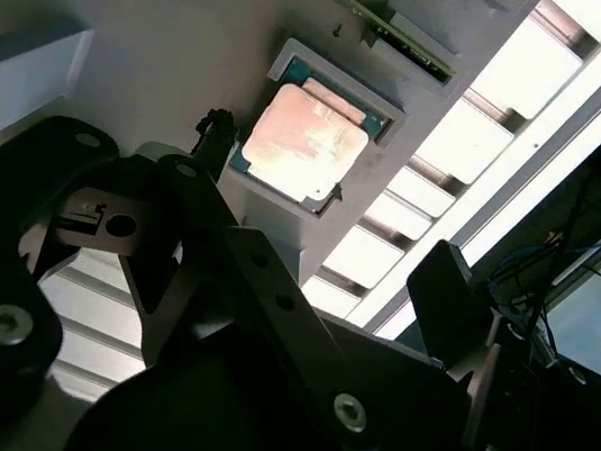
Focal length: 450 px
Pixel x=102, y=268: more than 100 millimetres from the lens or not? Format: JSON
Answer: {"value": true}
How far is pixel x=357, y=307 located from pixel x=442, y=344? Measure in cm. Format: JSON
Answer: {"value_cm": 13.7}
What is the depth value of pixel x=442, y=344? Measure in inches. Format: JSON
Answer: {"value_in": 5.1}
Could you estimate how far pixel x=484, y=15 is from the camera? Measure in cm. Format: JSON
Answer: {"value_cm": 17.1}
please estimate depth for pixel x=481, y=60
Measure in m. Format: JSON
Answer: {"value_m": 0.180}
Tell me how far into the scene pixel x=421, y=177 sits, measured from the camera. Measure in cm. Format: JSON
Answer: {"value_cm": 21.7}
